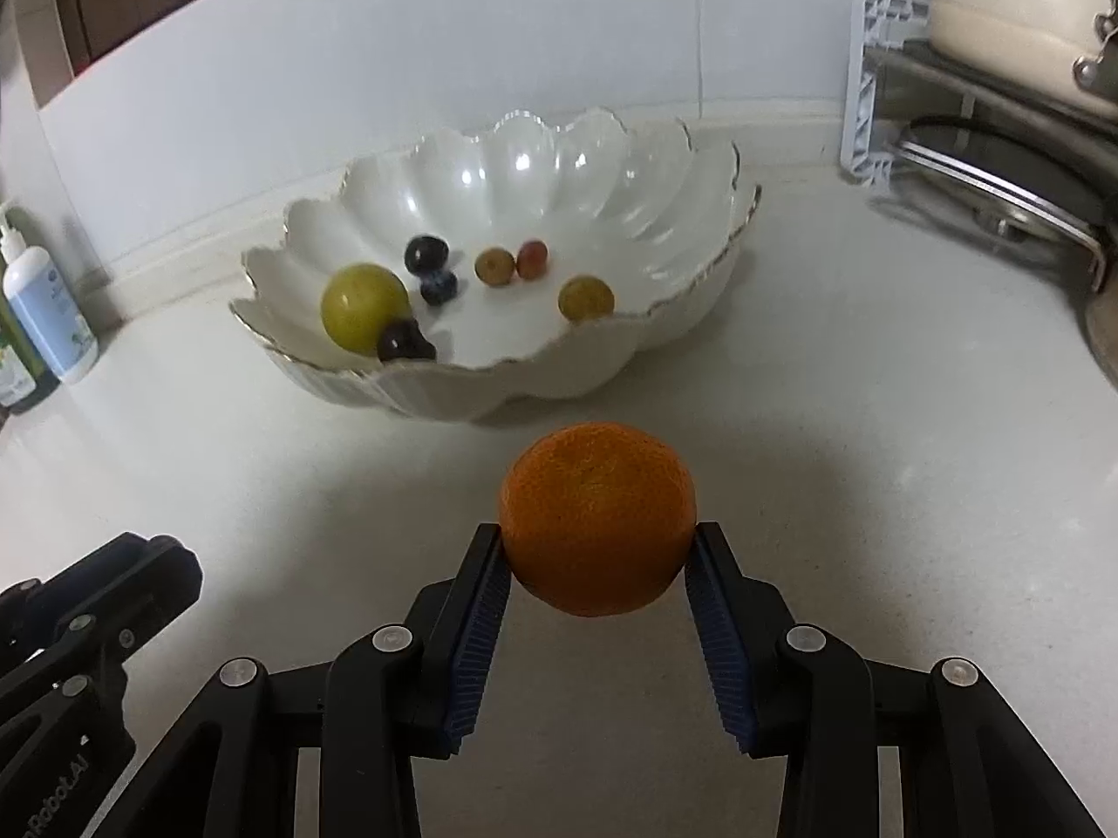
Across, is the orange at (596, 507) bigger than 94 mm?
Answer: No.
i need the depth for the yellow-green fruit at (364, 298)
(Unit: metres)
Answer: 0.244 m.
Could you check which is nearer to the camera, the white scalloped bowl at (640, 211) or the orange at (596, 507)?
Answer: The orange.
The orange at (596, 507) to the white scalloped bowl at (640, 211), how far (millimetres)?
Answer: 260 mm.
